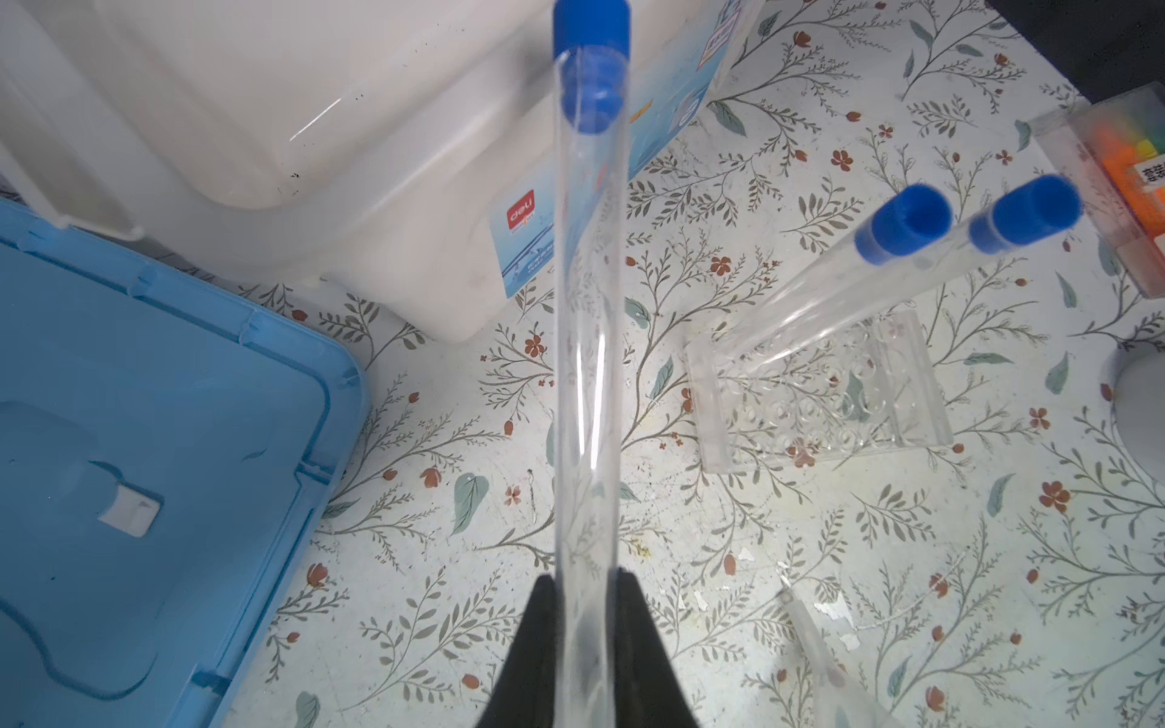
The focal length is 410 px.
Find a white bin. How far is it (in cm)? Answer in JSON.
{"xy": [309, 140], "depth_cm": 27.4}
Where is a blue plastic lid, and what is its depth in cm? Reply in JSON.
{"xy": [908, 223], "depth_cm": 10.9}
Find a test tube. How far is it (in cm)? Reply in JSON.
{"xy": [592, 23], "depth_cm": 7.4}
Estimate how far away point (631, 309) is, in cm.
27.3
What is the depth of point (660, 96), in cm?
20.0
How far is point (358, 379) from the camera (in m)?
0.25
